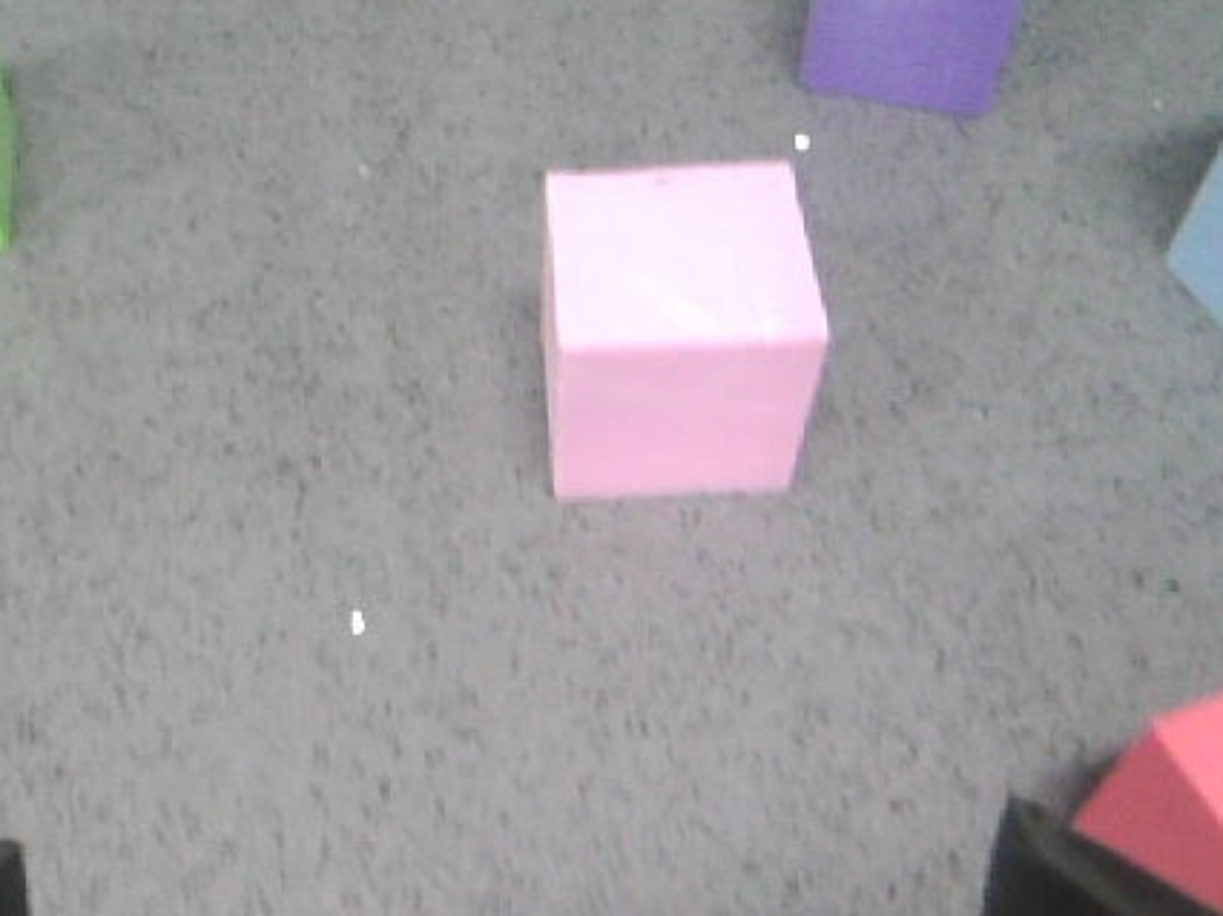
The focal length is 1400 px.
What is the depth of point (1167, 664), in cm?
34.0
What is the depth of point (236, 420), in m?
0.389
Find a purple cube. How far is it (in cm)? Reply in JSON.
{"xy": [891, 38], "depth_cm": 43.3}
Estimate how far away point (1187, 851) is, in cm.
26.8
